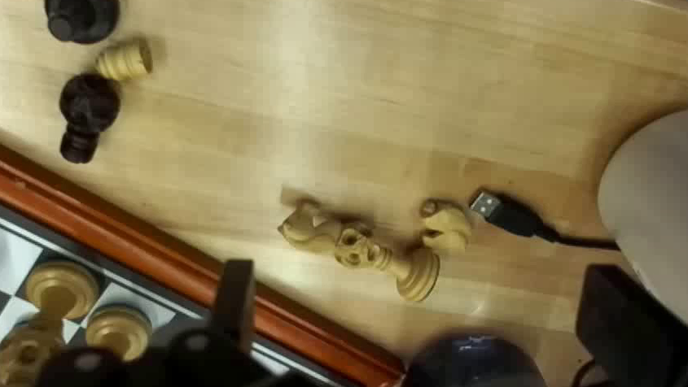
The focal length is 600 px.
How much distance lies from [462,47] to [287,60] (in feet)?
0.28

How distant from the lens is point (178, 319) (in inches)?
13.35

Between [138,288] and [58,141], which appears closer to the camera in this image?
[58,141]

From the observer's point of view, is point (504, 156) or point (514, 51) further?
point (504, 156)

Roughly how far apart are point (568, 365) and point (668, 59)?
0.22 meters

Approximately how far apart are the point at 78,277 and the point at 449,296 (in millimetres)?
218

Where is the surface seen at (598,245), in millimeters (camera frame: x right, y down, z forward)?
(150, 31, 362)

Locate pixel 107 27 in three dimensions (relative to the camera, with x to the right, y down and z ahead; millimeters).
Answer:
(-103, -73, 258)

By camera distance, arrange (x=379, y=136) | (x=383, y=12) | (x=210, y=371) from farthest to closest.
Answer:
(x=379, y=136), (x=383, y=12), (x=210, y=371)

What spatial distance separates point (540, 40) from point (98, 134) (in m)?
0.22

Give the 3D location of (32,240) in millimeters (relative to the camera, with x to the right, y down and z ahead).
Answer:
(-162, 24, 301)

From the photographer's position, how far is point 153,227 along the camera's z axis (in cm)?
32.5

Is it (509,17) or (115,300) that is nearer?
(509,17)

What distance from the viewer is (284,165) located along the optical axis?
31.4 cm

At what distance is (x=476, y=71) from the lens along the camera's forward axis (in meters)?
0.30

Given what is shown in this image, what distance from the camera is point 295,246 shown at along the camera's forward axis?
320 millimetres

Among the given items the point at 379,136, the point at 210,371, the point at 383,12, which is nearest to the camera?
the point at 210,371

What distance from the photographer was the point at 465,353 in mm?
379

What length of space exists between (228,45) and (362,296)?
17.2 cm

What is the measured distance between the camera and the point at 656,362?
130 mm

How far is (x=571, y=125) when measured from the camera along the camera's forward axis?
322mm

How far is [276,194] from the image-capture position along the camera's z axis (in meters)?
0.32
